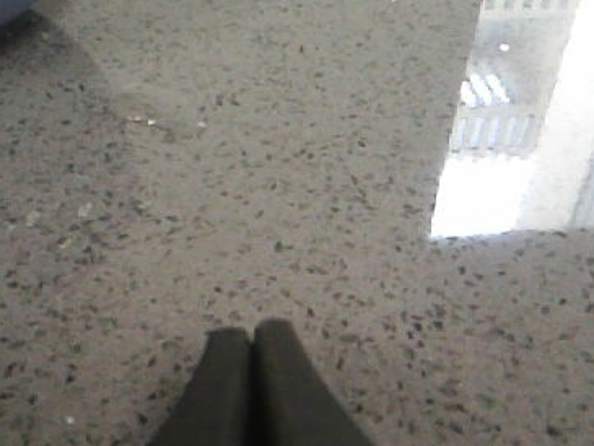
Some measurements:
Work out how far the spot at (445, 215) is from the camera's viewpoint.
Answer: 19.9 centimetres
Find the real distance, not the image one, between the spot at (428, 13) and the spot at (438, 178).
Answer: 9.7 centimetres
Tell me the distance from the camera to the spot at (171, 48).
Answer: 25.3 centimetres
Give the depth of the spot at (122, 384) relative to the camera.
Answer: 15.5 centimetres
